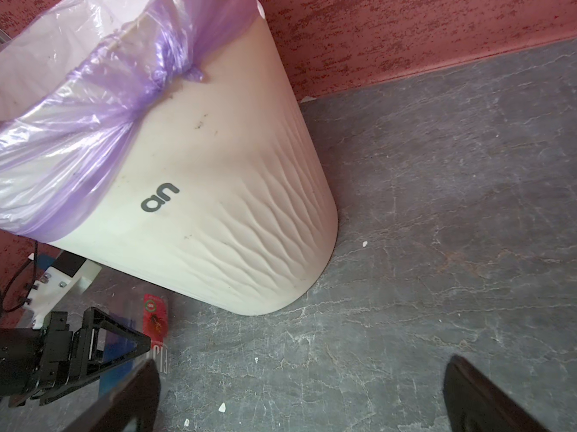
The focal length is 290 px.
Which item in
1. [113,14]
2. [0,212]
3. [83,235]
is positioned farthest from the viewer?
[113,14]

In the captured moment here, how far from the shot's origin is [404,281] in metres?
0.32

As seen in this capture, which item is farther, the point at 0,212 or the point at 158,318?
the point at 158,318

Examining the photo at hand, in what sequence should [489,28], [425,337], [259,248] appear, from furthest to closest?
1. [489,28]
2. [425,337]
3. [259,248]

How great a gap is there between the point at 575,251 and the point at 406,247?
148 millimetres

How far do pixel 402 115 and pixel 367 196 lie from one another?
0.459 ft

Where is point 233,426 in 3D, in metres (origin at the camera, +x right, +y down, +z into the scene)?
(-0.059, 0.211, 0.320)

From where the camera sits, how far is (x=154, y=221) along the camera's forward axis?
183 millimetres

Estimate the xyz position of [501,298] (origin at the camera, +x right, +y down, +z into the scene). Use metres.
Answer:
(0.203, 0.073, 0.271)

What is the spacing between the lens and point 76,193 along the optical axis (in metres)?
0.15

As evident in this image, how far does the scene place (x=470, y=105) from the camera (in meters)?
0.39

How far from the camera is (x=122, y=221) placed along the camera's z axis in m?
0.18

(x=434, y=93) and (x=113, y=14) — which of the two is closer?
(x=113, y=14)

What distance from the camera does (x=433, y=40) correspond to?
434mm

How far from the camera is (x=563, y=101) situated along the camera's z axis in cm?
33.4

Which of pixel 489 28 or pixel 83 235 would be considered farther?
pixel 489 28

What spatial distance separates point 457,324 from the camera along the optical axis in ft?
0.91

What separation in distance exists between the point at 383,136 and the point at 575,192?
224 mm

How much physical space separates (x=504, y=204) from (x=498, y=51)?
0.834 ft

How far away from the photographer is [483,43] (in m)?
0.42

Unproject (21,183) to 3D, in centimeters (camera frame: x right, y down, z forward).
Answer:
(-12.4, -1.5, 13.9)

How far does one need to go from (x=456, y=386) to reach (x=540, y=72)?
1.494 feet

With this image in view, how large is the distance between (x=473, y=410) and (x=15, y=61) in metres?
0.41
